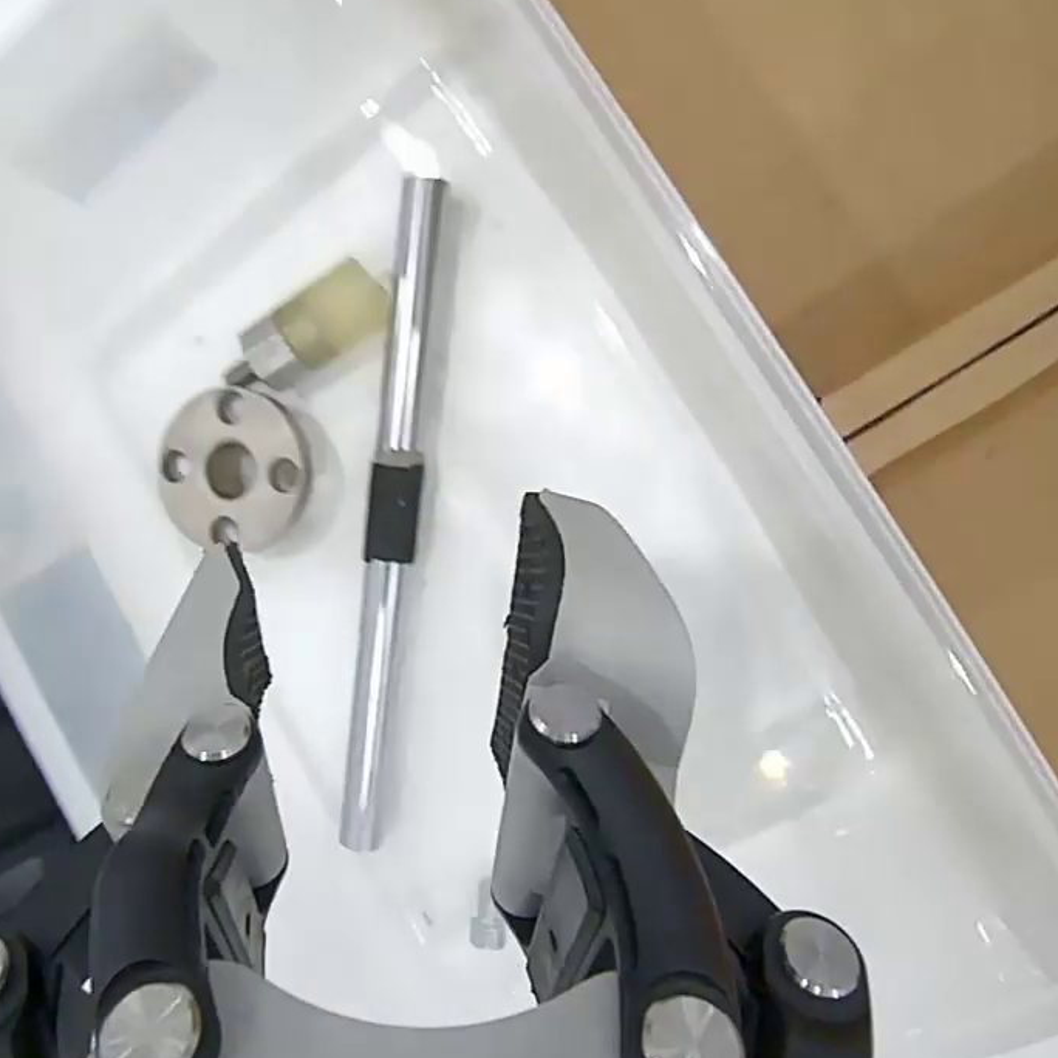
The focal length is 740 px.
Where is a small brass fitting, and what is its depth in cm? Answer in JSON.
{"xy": [314, 308], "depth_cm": 23.9}
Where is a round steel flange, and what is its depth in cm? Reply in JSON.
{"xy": [240, 472], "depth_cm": 25.4}
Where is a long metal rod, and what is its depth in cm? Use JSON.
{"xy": [387, 472], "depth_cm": 24.0}
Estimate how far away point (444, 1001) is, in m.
0.264
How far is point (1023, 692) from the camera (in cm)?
20.0
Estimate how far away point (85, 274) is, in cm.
28.1
